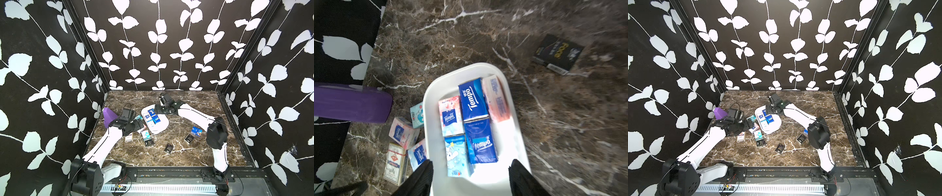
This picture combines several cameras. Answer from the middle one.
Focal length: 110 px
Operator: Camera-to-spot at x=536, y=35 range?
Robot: About 0.226 m from the camera.
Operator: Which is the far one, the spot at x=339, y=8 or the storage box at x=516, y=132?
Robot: That would be the spot at x=339, y=8.
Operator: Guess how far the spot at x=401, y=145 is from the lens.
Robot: 0.271 m, roughly.
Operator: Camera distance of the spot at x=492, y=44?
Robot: That's 0.257 m.
